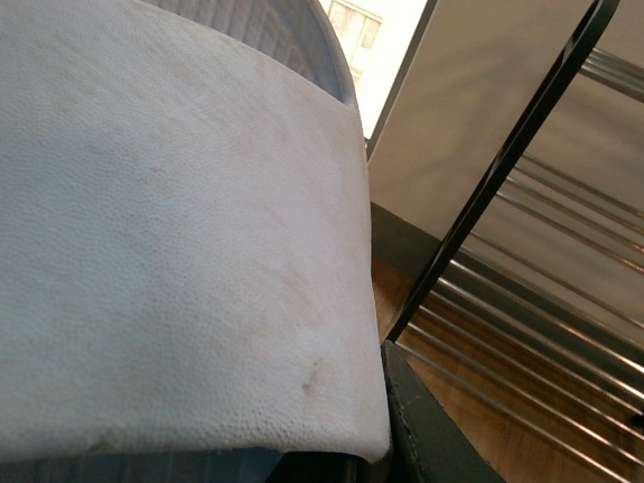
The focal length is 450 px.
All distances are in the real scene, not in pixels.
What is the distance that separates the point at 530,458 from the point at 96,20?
30.16 inches

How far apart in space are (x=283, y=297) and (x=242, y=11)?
0.286 feet

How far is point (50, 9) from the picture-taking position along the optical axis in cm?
6.6

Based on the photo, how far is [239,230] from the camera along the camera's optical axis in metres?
0.065

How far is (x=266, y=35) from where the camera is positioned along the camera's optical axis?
0.118 m

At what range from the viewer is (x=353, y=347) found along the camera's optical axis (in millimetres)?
74

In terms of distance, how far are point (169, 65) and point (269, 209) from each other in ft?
0.088

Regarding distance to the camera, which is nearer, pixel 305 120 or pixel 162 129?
pixel 162 129

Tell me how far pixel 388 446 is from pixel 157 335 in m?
0.041

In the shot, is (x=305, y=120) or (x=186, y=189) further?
(x=305, y=120)

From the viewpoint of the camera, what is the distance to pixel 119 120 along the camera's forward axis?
6.3 centimetres

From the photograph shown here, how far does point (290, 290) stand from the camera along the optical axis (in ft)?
0.218

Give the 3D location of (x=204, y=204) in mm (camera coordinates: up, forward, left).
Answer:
(5, 64, 17)

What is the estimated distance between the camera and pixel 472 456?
65 millimetres

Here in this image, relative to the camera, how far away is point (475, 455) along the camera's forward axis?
6.5 centimetres

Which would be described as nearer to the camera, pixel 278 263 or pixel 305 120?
pixel 278 263

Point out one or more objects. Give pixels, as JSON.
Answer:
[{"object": "shoe rack", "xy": [522, 319]}]

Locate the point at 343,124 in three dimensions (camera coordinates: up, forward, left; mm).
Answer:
(26, 102, -5)
